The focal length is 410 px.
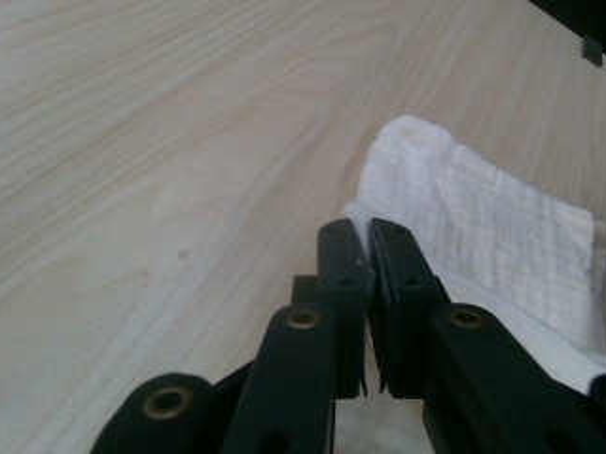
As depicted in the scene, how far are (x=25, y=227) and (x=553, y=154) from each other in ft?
0.976

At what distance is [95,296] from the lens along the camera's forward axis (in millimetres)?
140

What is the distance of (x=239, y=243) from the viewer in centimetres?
16.6

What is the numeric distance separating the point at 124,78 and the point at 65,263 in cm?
9.2

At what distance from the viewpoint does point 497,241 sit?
0.206 metres

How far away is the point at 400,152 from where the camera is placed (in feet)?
0.708

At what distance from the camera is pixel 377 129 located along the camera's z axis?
225 millimetres

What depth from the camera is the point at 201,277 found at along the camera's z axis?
0.154 meters

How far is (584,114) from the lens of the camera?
312mm

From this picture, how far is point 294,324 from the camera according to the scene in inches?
2.79

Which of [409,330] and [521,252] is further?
[521,252]

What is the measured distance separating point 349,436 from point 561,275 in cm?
14.4

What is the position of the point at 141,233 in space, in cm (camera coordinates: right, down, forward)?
(-6.0, 0.2, 15.5)

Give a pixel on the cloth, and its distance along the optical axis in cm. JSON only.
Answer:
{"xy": [478, 214], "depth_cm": 21.1}

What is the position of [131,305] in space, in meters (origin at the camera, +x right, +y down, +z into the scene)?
(-0.058, 0.027, 0.142)

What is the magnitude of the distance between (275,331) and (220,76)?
17.1cm

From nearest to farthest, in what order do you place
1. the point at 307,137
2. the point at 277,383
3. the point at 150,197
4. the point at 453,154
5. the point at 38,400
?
the point at 277,383, the point at 38,400, the point at 150,197, the point at 307,137, the point at 453,154
